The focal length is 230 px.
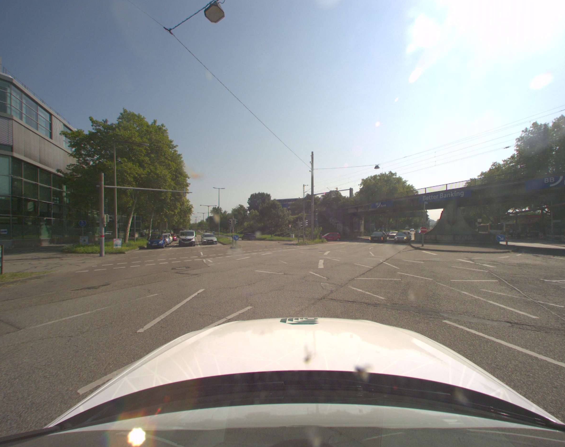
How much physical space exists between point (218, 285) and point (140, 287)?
2470mm

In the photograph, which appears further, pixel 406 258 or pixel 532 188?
pixel 532 188

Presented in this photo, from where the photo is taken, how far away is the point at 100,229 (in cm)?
1815

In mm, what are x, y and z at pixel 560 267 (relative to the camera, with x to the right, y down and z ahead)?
(12635, 1964, 9665)

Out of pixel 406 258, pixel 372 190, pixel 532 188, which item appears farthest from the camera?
pixel 372 190

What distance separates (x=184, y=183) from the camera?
2987 centimetres

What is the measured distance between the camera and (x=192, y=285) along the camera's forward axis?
7451mm

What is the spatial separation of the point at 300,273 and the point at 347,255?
24.1 feet

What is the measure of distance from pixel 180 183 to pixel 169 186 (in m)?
1.88

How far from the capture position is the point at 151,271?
10820mm

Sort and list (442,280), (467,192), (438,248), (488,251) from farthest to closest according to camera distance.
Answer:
(467,192) > (438,248) > (488,251) > (442,280)

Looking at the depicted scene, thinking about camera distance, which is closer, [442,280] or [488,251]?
[442,280]

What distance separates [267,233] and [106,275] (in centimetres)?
5231

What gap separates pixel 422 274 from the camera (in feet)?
26.7

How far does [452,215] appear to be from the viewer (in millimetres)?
27583

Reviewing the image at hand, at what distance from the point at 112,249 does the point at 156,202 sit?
2906 centimetres

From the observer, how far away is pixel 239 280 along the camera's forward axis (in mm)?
8161

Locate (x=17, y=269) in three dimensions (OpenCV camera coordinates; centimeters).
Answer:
(-1318, 227, 1233)

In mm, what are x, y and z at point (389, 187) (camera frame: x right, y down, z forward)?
(31953, -10476, 67115)

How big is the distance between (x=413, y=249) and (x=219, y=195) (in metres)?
37.0

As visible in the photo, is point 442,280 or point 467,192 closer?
point 442,280

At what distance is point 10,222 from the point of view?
24827 millimetres

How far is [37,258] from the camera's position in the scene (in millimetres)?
17255
